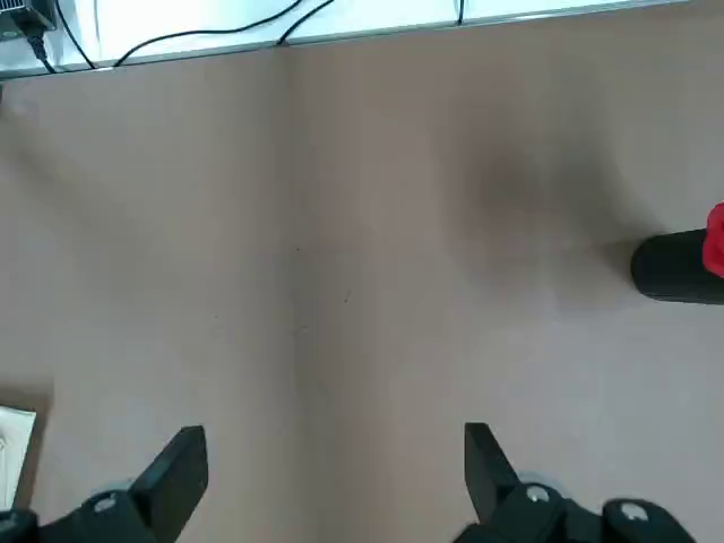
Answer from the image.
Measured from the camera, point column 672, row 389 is 62.9 centimeters away.
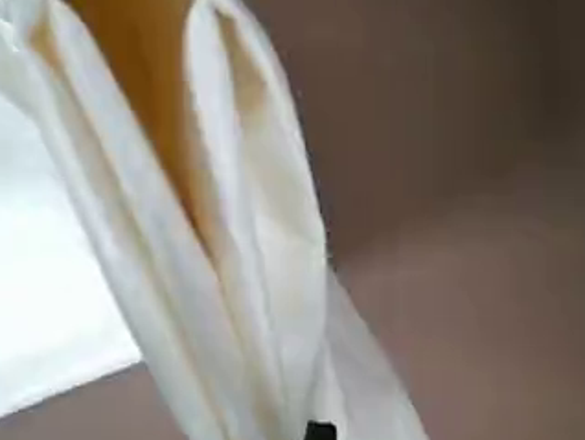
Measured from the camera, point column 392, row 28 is 38.6 centimeters away.
